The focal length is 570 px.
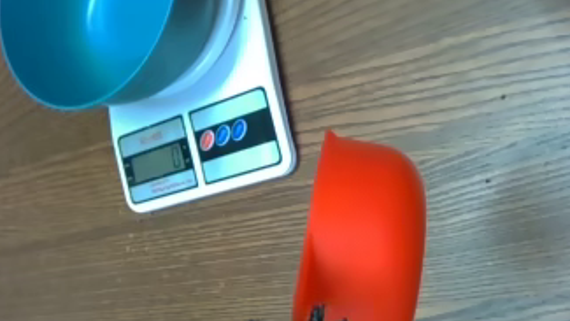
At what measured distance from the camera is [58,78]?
1.370 feet

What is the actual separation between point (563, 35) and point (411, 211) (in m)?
0.239

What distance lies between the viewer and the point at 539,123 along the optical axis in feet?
1.061

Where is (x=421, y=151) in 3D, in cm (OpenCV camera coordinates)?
(8.7, -0.6, 35.8)

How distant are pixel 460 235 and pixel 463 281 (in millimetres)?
27

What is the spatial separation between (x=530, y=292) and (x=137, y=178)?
0.295 meters

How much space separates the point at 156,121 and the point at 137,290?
0.457ft

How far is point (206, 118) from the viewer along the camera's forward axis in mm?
419

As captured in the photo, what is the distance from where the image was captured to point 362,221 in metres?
0.133

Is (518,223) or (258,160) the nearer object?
(518,223)

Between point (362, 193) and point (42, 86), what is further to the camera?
point (42, 86)

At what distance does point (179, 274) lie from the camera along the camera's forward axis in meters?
0.448

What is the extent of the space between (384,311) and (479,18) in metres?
0.262

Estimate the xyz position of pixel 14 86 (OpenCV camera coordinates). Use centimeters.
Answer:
(-26.2, -7.2, 56.5)

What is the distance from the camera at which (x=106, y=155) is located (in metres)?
0.497

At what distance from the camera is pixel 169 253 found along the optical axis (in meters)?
0.455

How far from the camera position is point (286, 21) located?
414 millimetres

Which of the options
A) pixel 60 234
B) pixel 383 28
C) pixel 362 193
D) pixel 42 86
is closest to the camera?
pixel 362 193

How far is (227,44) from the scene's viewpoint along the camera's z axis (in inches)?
16.05

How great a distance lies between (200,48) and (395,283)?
292mm

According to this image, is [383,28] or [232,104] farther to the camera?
[232,104]

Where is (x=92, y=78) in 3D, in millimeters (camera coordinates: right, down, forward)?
(-144, -62, 433)

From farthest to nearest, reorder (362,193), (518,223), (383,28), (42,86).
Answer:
(42,86), (383,28), (518,223), (362,193)
